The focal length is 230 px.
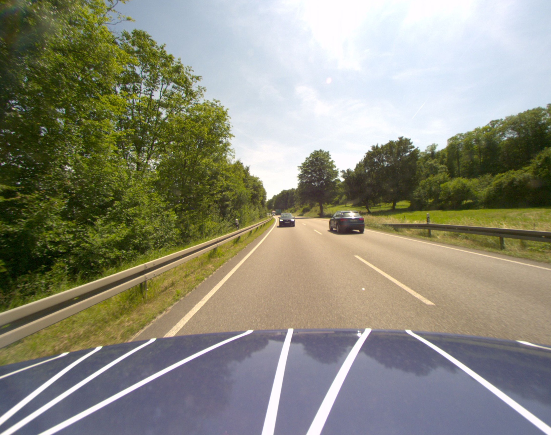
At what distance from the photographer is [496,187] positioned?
35551 mm

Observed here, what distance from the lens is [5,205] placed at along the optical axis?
539cm

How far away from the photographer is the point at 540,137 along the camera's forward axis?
213 ft

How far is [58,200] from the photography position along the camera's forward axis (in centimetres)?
623

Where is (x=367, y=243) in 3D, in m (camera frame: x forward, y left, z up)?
(11.02, -4.60, -1.29)

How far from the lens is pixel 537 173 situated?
31.4 meters

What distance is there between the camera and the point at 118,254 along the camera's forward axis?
26.6 feet

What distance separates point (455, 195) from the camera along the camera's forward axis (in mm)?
40487

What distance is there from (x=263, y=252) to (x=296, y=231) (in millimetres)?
9935

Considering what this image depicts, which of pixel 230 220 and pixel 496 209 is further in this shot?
pixel 496 209

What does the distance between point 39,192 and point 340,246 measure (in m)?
9.87

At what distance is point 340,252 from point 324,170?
53845 mm

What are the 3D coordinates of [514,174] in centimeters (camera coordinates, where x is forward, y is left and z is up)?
(3421, -3873, 697)

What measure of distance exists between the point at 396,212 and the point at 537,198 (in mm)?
20342

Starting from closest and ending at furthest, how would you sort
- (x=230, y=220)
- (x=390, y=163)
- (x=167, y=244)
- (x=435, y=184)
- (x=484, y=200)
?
(x=167, y=244) < (x=230, y=220) < (x=484, y=200) < (x=435, y=184) < (x=390, y=163)

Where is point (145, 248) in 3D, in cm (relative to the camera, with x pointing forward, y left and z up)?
(911, 488, -117)

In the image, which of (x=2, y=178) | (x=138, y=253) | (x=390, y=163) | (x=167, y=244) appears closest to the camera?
(x=2, y=178)

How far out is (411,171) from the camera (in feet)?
167

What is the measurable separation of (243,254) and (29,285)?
593cm

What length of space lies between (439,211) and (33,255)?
161 feet

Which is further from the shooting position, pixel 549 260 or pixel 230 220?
pixel 230 220

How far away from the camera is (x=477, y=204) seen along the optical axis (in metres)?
38.6

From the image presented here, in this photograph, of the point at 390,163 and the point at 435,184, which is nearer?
the point at 435,184
